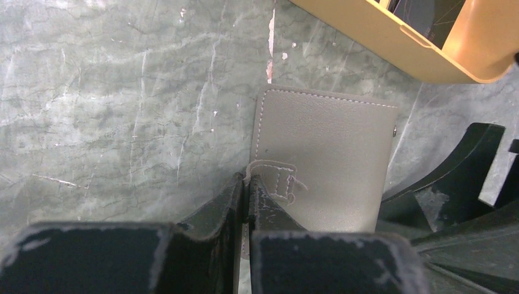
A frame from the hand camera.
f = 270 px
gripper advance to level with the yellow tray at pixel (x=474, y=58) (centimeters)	9
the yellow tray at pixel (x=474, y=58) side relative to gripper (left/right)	right
